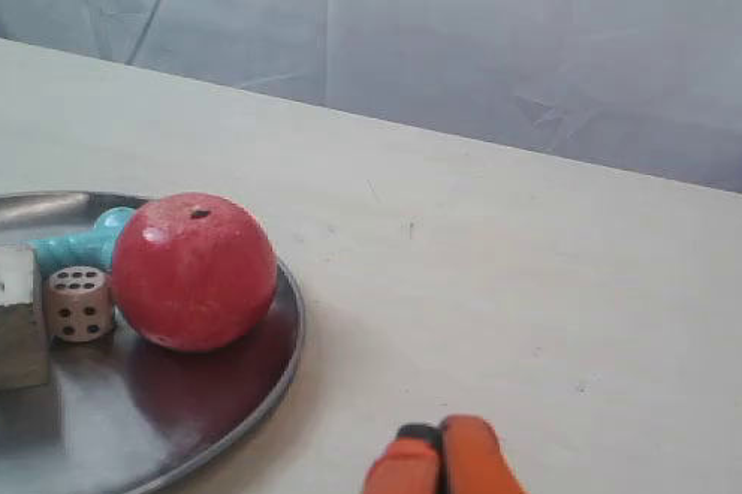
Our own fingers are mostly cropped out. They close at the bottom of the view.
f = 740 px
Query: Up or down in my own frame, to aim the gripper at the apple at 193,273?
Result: It's down in the gripper's frame.
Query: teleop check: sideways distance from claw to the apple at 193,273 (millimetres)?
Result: Should be 116 millimetres left.
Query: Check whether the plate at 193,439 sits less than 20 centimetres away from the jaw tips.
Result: no
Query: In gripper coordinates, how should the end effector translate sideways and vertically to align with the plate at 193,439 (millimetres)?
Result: Shift 113 millimetres left and 115 millimetres down.
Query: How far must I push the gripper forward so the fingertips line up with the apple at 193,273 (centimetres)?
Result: The apple at 193,273 is 23.0 centimetres ahead.
